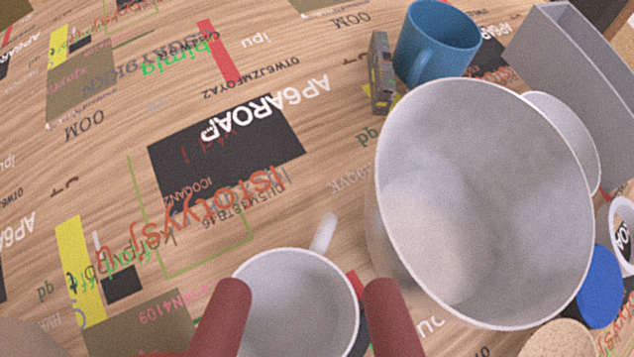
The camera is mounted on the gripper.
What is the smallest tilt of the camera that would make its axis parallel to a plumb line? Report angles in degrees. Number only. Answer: 25
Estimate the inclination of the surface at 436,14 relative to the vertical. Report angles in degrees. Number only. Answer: 0
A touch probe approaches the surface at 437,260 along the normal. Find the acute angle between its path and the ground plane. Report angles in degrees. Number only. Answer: 90
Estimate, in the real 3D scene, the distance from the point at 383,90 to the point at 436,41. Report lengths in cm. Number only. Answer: 6.9
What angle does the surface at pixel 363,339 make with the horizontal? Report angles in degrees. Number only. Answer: 0
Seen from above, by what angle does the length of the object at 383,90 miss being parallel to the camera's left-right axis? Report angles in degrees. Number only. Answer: 89
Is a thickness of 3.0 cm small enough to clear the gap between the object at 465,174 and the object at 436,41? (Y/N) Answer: Y
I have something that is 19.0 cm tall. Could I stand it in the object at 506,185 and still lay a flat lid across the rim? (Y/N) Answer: N
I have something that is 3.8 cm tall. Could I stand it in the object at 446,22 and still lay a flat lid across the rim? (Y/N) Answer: Y
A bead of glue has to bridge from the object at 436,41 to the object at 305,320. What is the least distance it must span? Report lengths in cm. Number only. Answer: 14.9
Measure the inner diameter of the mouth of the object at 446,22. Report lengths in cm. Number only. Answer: 7.7
